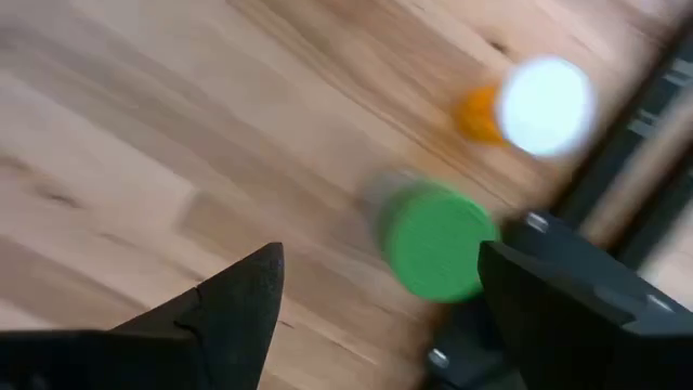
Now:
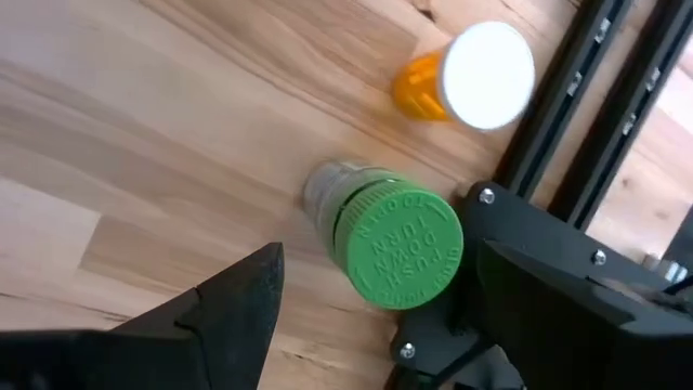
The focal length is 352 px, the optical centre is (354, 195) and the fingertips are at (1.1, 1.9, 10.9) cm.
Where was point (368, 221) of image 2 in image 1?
[414, 225]
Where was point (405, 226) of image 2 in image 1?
[447, 229]
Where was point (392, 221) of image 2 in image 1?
[436, 226]
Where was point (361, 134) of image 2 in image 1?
[421, 150]
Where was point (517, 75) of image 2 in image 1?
[573, 107]
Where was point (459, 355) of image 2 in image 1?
[483, 371]
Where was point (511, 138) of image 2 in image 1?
[573, 170]
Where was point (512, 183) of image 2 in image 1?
[565, 214]
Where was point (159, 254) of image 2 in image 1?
[238, 229]
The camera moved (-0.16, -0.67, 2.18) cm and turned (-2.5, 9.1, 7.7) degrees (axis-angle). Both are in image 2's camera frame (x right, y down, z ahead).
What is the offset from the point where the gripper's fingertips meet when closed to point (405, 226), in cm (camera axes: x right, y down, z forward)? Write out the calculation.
In image 1: (447, 229)
Lens distortion: small
Without the rotation = (447, 229) rotated by (2.5, -9.1, -7.7) degrees = (392, 204)
Parallax in y = 204 - 226 = -22 px
Pixels from centre = 204 - 195 = 9 px
Depth = (focal length * move down - pixels from centre * move ahead) / parallax = (352 * (-0.67) - 9 * 2.18) / (-22) = (-235.84 - 19.62) / (-22) = -255.46 / (-22) = 11.6 cm
Right of the camera = (x - centre x) * depth / focal length = (405 - 354) * 11.6 / 352 = 1.7 cm
Down from the camera = (y - centre y) * depth / focal length = (226 - 195) * 11.6 / 352 = 1.0 cm
Offset = (right, down, depth) - fingertips = (1.7, 1.0, 11.6) - (1.1, 1.9, 10.9) = (0.6, -0.9, 0.7) cm
Would closing now pinch that exact spot? maybe
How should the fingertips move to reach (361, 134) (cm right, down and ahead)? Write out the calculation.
In image 1: (421, 150)
Lens distortion: small
Without the rotation = (421, 150) rotated by (2.5, -9.1, -7.7) degrees = (357, 130)
Parallax in x = 357 - 361 = -4 px, too small to triangulate
Depth by eye ~ 20.6 cm
Right of the camera = (x - centre x) * depth / focal length = (361 - 354) * 20.6 / 352 = 0.4 cm
Down from the camera = (y - centre y) * depth / focal length = (134 - 195) * 20.6 / 352 = -3.6 cm
Offset = (right, down, depth) - fingertips = (0.4, -3.6, 20.6) - (1.1, 1.9, 10.9) = (-0.7, -5.5, 9.7) cm
Would closing now pinch that exact spot? no
